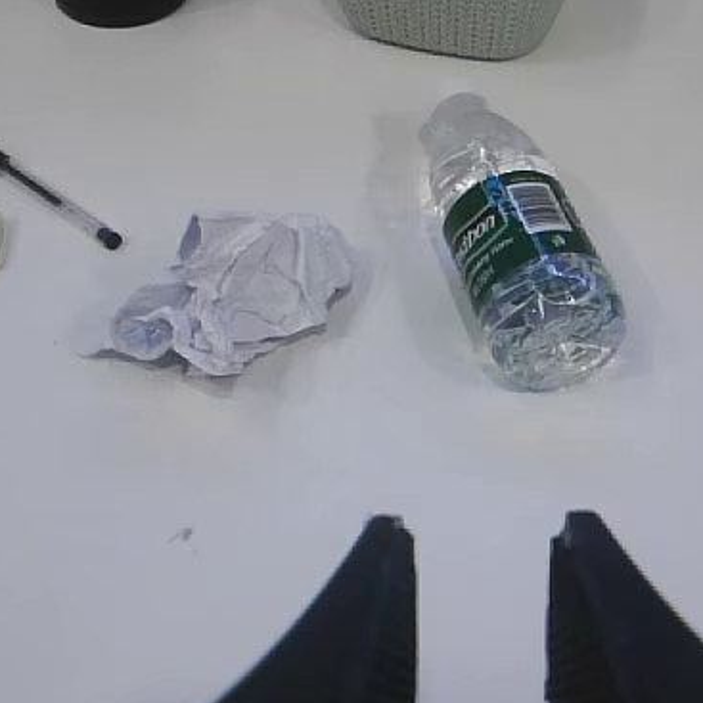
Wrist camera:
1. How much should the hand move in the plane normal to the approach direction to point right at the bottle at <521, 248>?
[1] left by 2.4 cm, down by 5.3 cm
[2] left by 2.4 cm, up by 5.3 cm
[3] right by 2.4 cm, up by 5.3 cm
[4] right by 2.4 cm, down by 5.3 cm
4
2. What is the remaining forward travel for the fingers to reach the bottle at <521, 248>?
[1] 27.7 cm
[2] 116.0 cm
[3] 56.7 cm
1
